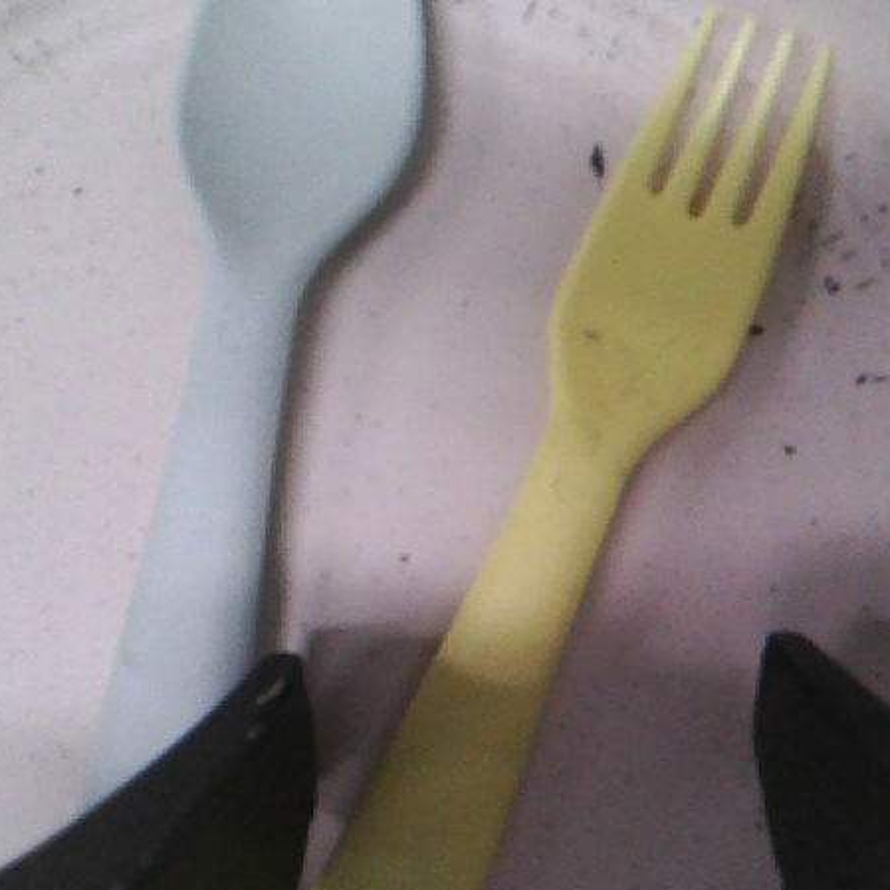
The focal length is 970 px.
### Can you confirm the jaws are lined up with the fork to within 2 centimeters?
No

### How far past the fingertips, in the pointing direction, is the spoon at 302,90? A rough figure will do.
3 centimeters

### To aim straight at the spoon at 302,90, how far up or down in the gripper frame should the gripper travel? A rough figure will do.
Up by 7 centimeters

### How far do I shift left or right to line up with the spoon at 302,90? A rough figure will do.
Left by 3 centimeters

